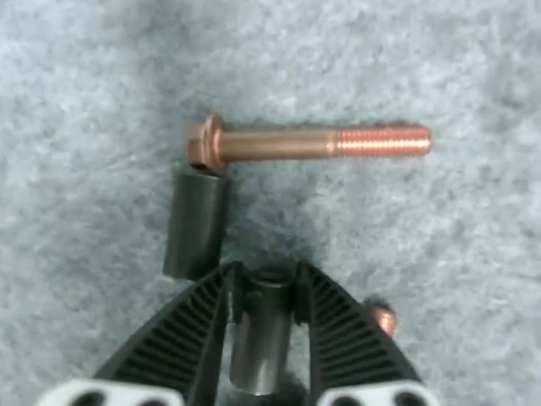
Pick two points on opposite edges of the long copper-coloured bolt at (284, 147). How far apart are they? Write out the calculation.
True span ≈ 7.5 cm
Edge pixels: (188, 143), (422, 154)
Span in the image = √((422 − 188)² + (154 − 143)²) = 234 px
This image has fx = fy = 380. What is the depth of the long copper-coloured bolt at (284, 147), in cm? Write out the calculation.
Distance from the camera = focal length × true span / span in the image = 380 × 7.5 / 234 = 12.2 cm
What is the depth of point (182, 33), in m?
0.14
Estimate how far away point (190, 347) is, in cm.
8.8
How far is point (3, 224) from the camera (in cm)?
16.0
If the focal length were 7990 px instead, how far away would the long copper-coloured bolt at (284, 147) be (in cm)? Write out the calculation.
Distance from the camera = focal length × true span / span in the image = 7990 × 7.5 / 234 = 256.1 cm
